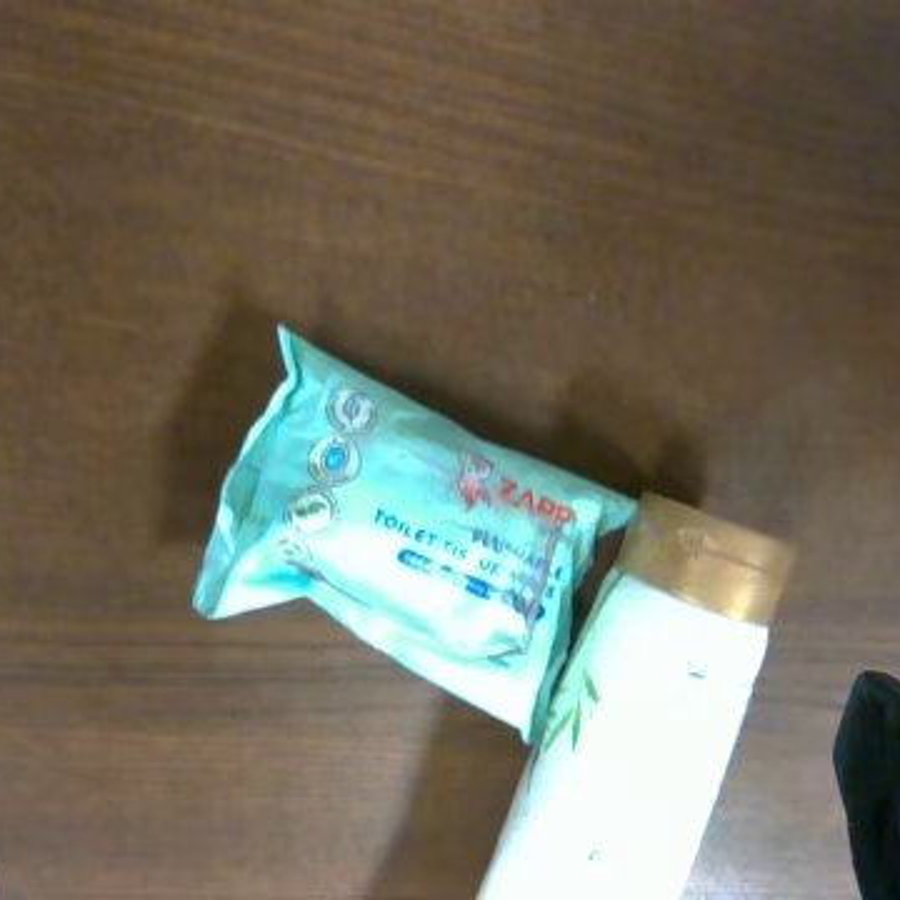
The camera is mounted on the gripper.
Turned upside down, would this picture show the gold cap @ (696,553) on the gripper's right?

no

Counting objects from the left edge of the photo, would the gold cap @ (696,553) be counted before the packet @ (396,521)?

no

